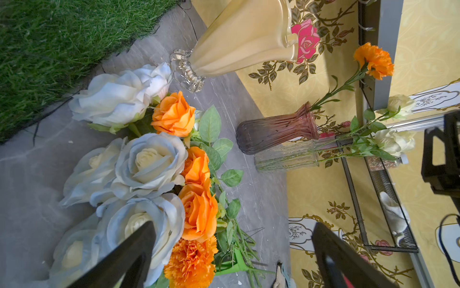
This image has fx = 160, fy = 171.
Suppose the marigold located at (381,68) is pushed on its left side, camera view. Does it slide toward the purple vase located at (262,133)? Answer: No
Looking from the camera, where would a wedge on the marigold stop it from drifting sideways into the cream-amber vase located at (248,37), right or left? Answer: Left
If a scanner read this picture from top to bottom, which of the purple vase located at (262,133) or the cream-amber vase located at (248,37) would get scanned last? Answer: The purple vase
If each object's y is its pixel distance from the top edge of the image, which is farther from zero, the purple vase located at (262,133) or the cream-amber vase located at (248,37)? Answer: The purple vase
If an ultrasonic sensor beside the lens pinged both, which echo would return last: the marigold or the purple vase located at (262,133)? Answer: The purple vase
